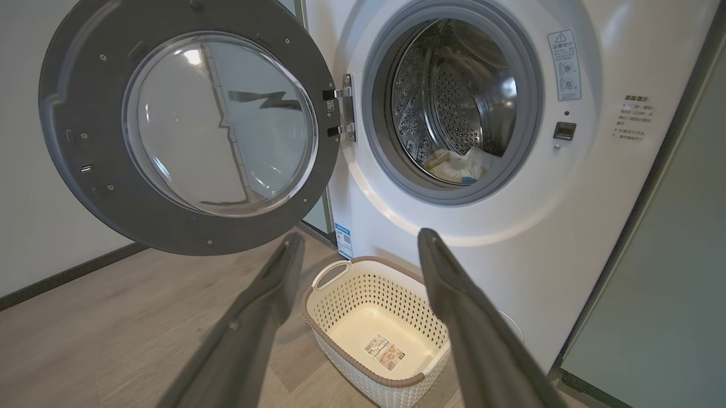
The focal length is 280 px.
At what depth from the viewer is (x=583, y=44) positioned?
28.2 centimetres

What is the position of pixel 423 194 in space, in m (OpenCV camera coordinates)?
(0.128, -0.018, 0.554)

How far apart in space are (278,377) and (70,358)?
0.56 m

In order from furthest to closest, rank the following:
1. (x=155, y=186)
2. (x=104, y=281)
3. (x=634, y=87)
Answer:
(x=104, y=281) → (x=155, y=186) → (x=634, y=87)

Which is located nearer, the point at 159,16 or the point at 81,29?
the point at 81,29

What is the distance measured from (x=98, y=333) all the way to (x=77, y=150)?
26.42 inches

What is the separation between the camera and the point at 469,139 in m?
0.71

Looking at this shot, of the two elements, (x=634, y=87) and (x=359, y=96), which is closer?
(x=634, y=87)

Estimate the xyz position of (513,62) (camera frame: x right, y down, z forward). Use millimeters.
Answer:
(196, -179, 344)

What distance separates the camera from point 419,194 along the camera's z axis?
0.56m

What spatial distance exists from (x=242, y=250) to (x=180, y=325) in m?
0.39

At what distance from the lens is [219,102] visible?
0.44 m

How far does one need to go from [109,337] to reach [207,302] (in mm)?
252

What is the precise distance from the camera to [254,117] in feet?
1.58

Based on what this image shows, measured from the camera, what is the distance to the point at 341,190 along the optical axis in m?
0.72

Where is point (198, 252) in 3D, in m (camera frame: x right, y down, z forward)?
(-0.288, 0.089, 0.490)

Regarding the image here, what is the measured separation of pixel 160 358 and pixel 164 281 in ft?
1.06

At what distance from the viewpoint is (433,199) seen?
54.2 centimetres

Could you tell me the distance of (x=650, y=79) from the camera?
0.25 m

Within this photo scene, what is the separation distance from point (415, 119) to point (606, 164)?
0.43 meters

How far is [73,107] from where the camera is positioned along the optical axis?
319 mm

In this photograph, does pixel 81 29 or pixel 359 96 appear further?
pixel 359 96

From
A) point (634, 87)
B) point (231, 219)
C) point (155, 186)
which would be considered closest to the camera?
point (634, 87)
